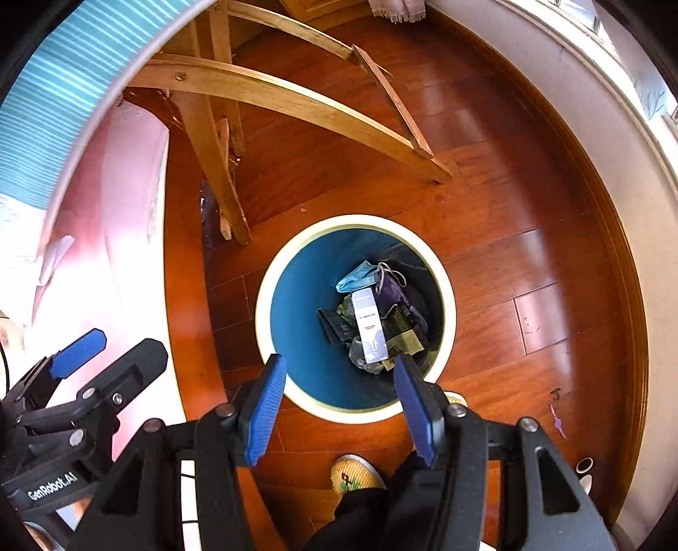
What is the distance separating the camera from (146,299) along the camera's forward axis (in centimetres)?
33.5

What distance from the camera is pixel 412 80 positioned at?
0.543 m

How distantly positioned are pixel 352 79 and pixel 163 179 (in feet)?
2.049

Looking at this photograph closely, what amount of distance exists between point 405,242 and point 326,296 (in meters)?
0.221

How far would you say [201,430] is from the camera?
0.063 m

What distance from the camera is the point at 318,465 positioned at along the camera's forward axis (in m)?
0.531

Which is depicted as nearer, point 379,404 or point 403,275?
point 379,404

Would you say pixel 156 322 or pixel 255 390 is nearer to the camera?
pixel 255 390

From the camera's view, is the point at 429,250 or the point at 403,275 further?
the point at 403,275

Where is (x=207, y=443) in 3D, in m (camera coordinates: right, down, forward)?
(-0.038, 0.043, 0.058)

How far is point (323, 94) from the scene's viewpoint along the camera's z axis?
2.089 feet

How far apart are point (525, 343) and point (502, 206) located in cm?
28.9

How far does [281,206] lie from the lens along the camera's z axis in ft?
2.056

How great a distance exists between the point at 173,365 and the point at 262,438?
38.3 cm

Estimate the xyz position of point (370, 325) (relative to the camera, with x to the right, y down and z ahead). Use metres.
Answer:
(0.048, 0.051, 0.395)

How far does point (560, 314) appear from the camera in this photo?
15.43 inches

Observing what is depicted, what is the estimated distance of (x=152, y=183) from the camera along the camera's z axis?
384 mm

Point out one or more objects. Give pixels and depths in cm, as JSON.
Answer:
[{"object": "dark flat packet", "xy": [333, 326], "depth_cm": 45.5}, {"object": "blue face mask", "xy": [356, 276], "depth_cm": 45.2}, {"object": "white carton", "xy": [370, 324], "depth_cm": 39.6}]
